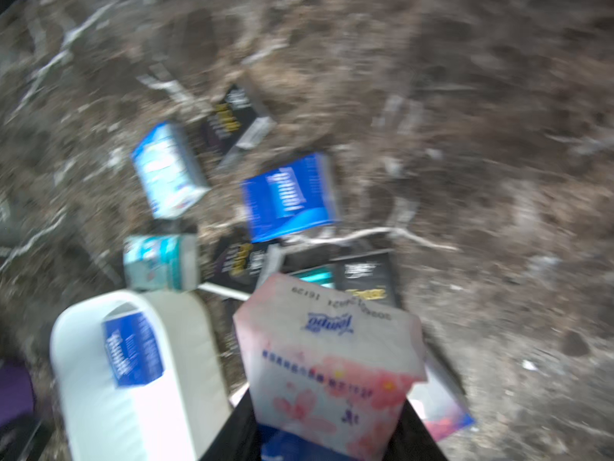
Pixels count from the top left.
Q1. Which is closest to the camera between the point at (97, 235) and the pink-flowered pack at (329, 359)? Answer in a sentence.
A1. It's the pink-flowered pack at (329, 359).

Q2. Could you check which is nearer to the camera, the point at (378, 140) or the point at (50, 345)? Answer in a sentence.
A2. Pretty sure it's the point at (378, 140).

Q3. How far is the point at (423, 78) from me, looking through this camera? Answer in meters. Tell me briefly.
A3. 0.194 meters or so.

Q4. Camera-to-point at (520, 250) range? Answer in meters. Tell me briefly.
A4. Somewhere near 0.174 meters.

Q5. Roughly how far is the pink-flowered pack at (329, 359) from the point at (97, 235) in the actual scene? Answer in meters. Answer in a sentence.
A5. It comes to 0.397 meters.

